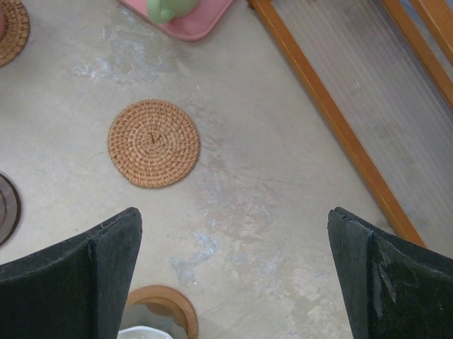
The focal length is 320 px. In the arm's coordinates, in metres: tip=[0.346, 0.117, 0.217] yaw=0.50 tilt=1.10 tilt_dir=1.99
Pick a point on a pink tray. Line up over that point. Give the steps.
Pink tray: pixel (189, 27)
Where the gripper would land: (204, 231)
Offset right in the picture: about -0.025 m
Offset up in the picture: about 0.238 m
Picture right, in the arm's axes = (cos(yaw), sin(yaw)) = (cos(0.50), sin(0.50)) = (0.878, 0.479)
Picture up, in the arm's axes = (-sin(yaw), cos(yaw)) = (-0.479, 0.878)
Move = offset right * picture right + offset up * picture up = -0.025 * (0.878, 0.479) + 0.238 * (-0.479, 0.878) = (-0.136, 0.197) m
Goal = tip + move = (0.346, 0.117) + (-0.136, 0.197) = (0.210, 0.314) m
Distance to move = sqrt((-0.136)^2 + 0.197^2) = 0.239 m
Lined up before moving (within 0.02 m)? 0.239 >= 0.02, so no
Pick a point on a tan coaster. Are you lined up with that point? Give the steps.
Tan coaster: pixel (153, 132)
Where the gripper would land: (204, 231)
Offset right in the picture: about -0.061 m
Offset up in the picture: about 0.106 m
Picture right, in the arm's axes = (cos(yaw), sin(yaw)) = (cos(0.50), sin(0.50)) = (0.878, 0.479)
Picture up, in the arm's axes = (-sin(yaw), cos(yaw)) = (-0.479, 0.878)
Move = offset right * picture right + offset up * picture up = -0.061 * (0.878, 0.479) + 0.106 * (-0.479, 0.878) = (-0.104, 0.064) m
Goal = tip + move = (0.346, 0.117) + (-0.104, 0.064) = (0.242, 0.181) m
Distance to move = sqrt((-0.104)^2 + 0.064^2) = 0.122 m
Lined up (within 0.02 m)? 0.122 >= 0.02, so no
